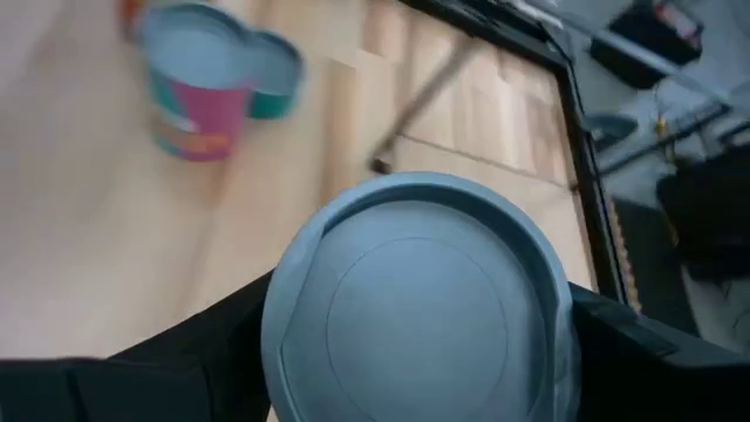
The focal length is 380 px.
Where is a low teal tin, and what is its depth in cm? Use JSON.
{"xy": [277, 59], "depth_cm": 30.5}
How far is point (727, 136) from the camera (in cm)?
234.4
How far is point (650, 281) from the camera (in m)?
1.82
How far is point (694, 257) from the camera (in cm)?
193.1
